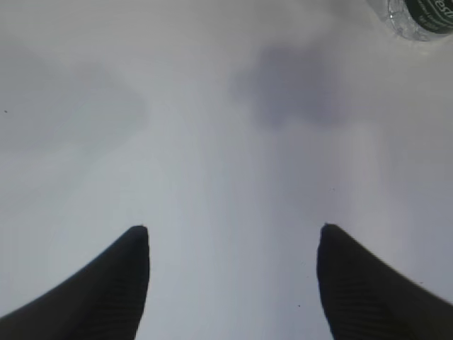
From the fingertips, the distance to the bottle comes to 0.234 meters.
